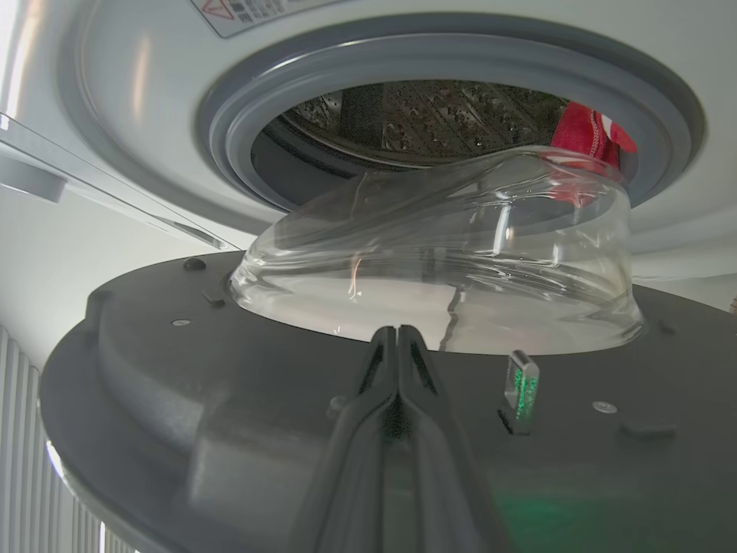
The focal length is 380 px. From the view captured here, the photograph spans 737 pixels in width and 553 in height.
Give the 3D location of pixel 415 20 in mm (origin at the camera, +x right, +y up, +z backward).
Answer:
(16, 86, -122)

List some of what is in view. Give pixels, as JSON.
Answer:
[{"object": "clear glass bowl", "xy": [448, 254]}]

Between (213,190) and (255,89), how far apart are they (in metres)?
0.152

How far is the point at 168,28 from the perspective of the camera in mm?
131

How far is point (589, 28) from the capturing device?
0.115 m

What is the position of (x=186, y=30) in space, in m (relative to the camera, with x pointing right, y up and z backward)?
(-0.065, 0.088, -0.133)

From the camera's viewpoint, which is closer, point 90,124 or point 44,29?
point 44,29

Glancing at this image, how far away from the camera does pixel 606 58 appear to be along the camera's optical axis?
4.98 inches

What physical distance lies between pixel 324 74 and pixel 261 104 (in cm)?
4.2

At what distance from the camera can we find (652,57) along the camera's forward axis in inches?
4.82

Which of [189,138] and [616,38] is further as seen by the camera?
[189,138]

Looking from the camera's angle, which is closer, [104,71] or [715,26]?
[715,26]

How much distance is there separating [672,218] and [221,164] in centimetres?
34.6

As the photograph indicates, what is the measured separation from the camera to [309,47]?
14.0 cm

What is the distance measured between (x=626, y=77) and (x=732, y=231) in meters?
0.272

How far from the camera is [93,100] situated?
0.174 m

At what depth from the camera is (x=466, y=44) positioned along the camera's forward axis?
0.129 metres

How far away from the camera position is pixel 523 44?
4.89 inches
